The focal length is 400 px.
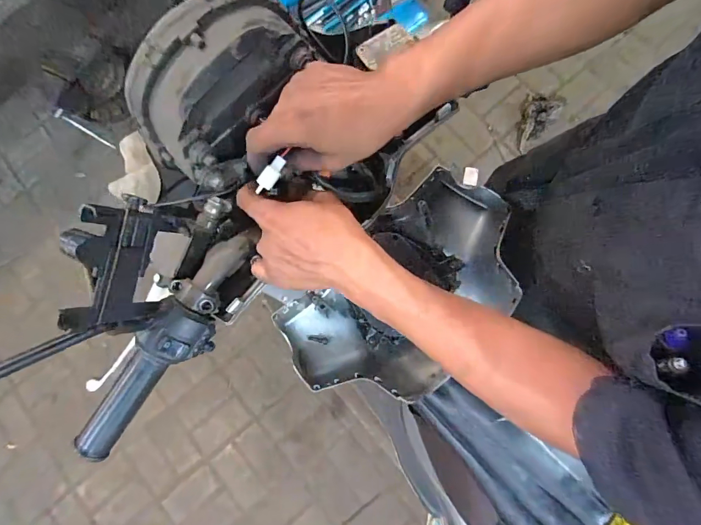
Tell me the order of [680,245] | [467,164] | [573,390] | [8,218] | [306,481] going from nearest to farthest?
[680,245] → [573,390] → [306,481] → [467,164] → [8,218]

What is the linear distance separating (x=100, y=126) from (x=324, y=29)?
0.908 meters

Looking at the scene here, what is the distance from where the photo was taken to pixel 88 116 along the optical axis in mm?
1429

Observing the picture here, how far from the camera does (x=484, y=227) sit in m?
0.543

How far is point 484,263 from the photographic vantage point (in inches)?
21.36

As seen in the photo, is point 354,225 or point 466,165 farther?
point 466,165

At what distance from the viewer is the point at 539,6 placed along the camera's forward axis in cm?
28.7

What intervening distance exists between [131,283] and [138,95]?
0.165 m

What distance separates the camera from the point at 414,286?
0.319m

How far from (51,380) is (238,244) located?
1428 mm

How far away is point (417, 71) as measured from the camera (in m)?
0.319

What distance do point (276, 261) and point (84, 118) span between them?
1511mm

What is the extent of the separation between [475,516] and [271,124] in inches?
24.67

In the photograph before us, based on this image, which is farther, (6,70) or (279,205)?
(6,70)

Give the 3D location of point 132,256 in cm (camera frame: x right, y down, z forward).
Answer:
(-15.7, -0.4, 28.3)

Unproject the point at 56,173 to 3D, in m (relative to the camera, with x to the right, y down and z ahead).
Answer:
(-1.225, -0.371, 1.637)

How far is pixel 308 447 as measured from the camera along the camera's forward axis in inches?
49.10

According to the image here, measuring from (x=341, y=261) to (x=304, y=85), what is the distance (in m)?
0.144

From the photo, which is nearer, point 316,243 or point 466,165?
point 316,243

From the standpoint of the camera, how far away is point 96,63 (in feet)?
4.247

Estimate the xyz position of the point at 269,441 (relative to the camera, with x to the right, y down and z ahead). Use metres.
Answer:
(-0.257, 0.567, 1.257)

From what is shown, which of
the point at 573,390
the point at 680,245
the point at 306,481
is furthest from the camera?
the point at 306,481

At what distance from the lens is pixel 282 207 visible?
33.7cm
